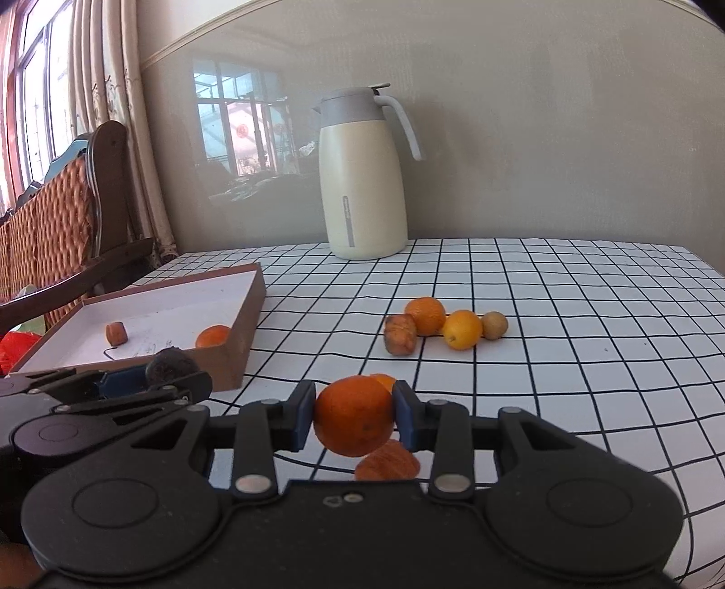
> Which direction, right or left, gets the small brown fruit seen at (494, 325) over to the orange seen at (355, 415)?
Left
> To land on the small brown fruit seen at (494, 325), should the orange seen at (355, 415) move up or down on screen?
Up
> Is the width of the carrot-like chunk smaller than 0.01 m?
No
> If someone dragged the carrot-like chunk to the orange seen at (355, 415), would that drag bring the object closer to the camera or farther from it?
Closer
> hey, quick one: if someone slid the small brown fruit seen at (494, 325) over to the orange seen at (355, 415), would it be getting closer to the camera or farther from it?
Closer
> The yellow citrus stays put while the orange seen at (355, 415) is moved to it. Is that move closer to the camera or farther from the camera?
Farther
